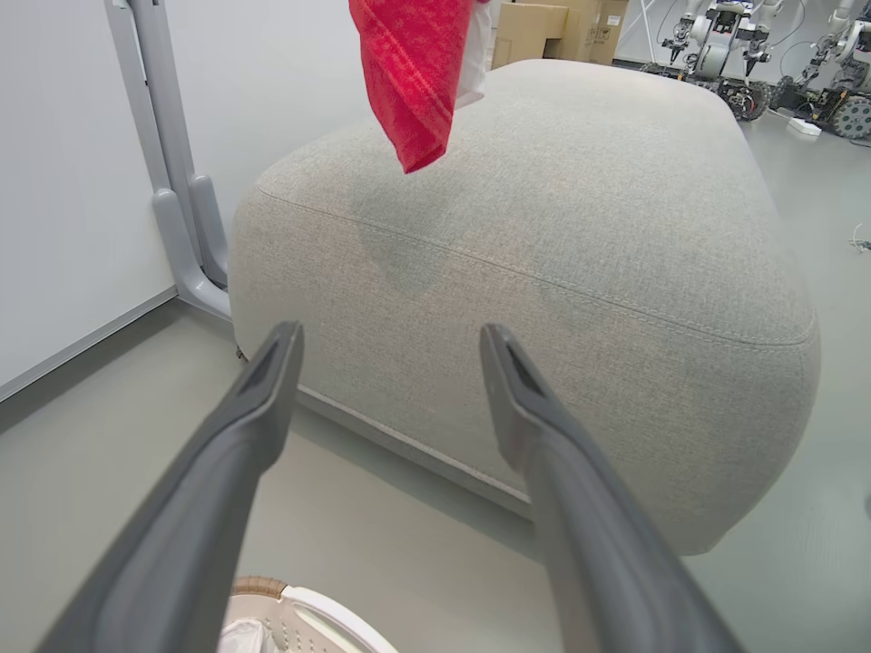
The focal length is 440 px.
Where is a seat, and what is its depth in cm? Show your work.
Pixel: (568, 228)
Edge pixels: (239, 207), (820, 353)
Span in pixels = √((820 − 239)² + (353 − 207)²) = 599 px
Physical span ≈ 50.9 cm
Depth = focal length × physical span ÷ span in pixels = 440 × 50.9 ÷ 599 = 37.4 cm
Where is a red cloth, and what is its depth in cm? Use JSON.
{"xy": [415, 81], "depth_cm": 26.7}
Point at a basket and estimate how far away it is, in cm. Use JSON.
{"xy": [306, 616], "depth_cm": 31.2}
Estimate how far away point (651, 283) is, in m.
0.324
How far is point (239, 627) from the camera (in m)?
0.329
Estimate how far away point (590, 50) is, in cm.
266.0
